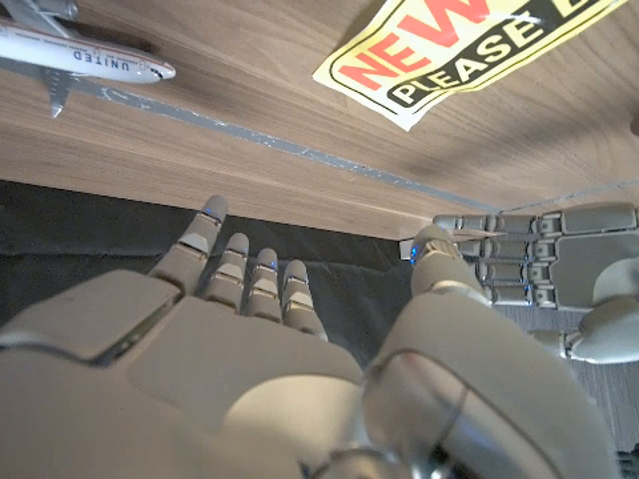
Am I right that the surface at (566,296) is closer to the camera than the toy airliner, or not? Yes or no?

No.

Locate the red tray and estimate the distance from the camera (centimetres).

Not in this picture.

